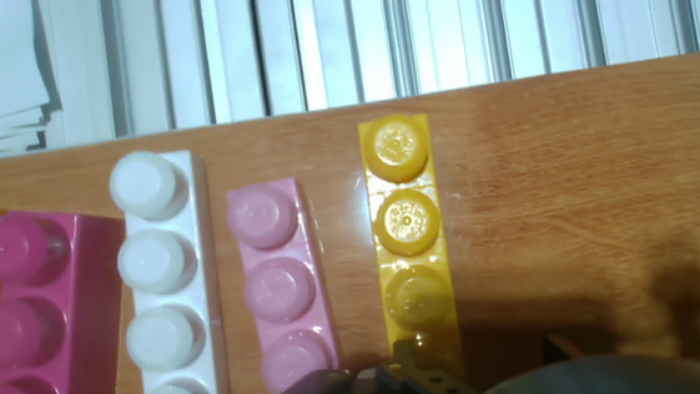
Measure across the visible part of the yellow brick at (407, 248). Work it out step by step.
True size ~ 3.0 cm
Edge pixels: (376, 253), (445, 242)
Size in pixels = sqrt((445 - 376)**2 + (253 - 242)**2) = 70 px
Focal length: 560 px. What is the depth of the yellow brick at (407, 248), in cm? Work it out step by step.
Depth = focal length * true size / size in pixels = 560 * 3.0 / 70 = 24.0 cm
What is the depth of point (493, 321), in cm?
26.0
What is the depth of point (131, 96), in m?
0.272
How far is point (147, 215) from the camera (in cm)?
23.2
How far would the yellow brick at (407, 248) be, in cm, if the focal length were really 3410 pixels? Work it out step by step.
Depth = focal length * true size / size in pixels = 3410 * 3.0 / 70 = 146.1 cm
